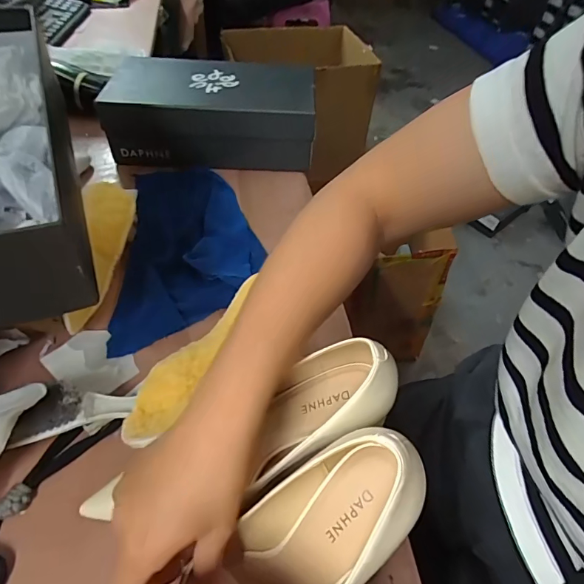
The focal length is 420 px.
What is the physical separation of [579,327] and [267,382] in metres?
0.189

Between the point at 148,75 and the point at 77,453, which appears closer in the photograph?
the point at 77,453

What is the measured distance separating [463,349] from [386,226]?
3.858ft

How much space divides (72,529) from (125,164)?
0.498 metres

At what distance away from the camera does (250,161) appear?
63.2 centimetres

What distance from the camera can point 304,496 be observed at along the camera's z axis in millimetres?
272

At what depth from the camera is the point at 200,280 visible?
0.476 metres

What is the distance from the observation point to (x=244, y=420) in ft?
0.851

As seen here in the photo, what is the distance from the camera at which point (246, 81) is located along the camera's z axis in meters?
0.634

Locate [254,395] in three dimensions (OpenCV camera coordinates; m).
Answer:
(-0.024, 0.065, 0.266)

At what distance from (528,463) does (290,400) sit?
171mm

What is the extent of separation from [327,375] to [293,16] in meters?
2.331

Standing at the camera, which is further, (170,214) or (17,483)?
(170,214)

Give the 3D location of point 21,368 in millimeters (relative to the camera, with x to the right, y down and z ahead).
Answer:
(-261, 74, 406)

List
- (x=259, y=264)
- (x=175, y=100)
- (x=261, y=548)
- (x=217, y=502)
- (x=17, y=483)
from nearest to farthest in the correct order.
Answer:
(x=217, y=502), (x=261, y=548), (x=17, y=483), (x=259, y=264), (x=175, y=100)

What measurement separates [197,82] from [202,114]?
0.084 meters

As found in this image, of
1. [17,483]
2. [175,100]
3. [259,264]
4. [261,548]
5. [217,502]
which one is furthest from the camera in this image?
[175,100]

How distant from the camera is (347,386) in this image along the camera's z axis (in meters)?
0.312

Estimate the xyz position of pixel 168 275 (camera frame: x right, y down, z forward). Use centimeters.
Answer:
(-14.2, -1.9, 48.3)

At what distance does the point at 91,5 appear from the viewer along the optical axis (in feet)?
3.669

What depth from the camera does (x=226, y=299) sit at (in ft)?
1.516

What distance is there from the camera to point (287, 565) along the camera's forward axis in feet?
0.897

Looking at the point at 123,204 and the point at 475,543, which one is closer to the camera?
the point at 475,543
